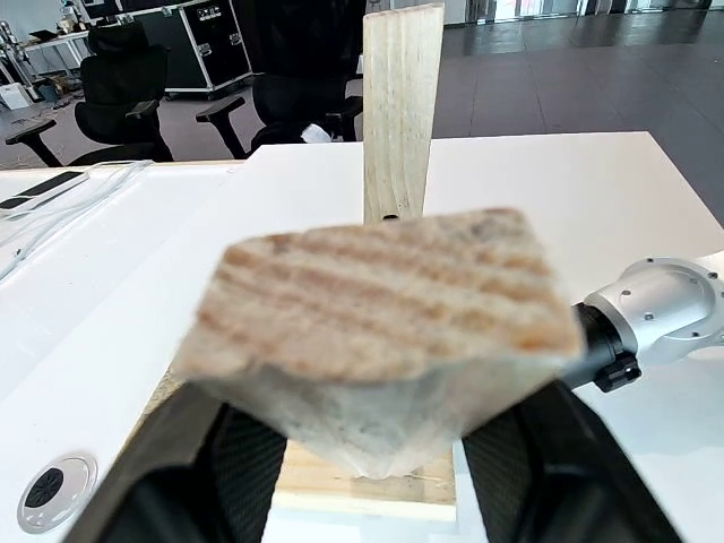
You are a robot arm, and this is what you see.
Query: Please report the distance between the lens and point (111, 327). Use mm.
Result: 341 mm
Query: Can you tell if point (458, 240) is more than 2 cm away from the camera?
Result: yes
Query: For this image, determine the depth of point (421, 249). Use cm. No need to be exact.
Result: 6 cm
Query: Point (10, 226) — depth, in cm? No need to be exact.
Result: 52 cm
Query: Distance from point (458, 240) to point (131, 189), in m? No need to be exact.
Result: 0.68 m
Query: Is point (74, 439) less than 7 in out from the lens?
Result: no
